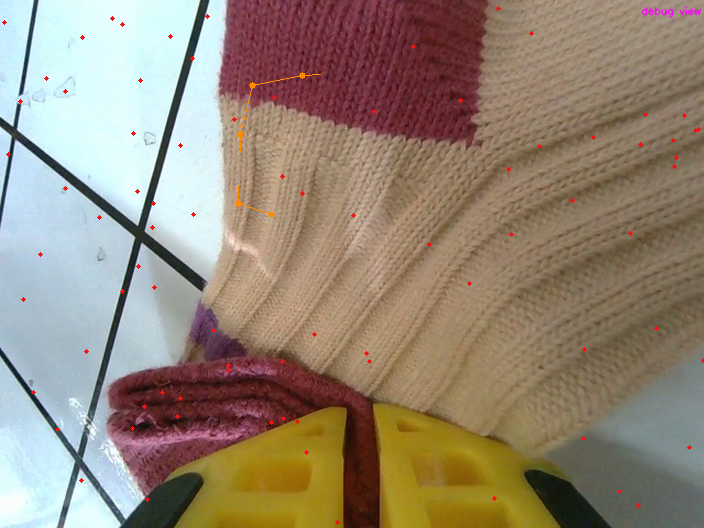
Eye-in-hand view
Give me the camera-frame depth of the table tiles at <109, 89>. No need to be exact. 15 centimetres
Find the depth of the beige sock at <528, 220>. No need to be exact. 7 centimetres
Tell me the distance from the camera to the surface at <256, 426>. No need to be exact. 9 centimetres
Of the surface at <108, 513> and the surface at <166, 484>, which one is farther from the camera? The surface at <108, 513>
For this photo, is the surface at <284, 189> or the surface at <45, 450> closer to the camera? The surface at <284, 189>
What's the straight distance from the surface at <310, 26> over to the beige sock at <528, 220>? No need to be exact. 4 centimetres
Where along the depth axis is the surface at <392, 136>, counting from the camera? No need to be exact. 7 centimetres
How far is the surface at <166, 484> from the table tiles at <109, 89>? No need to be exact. 14 centimetres
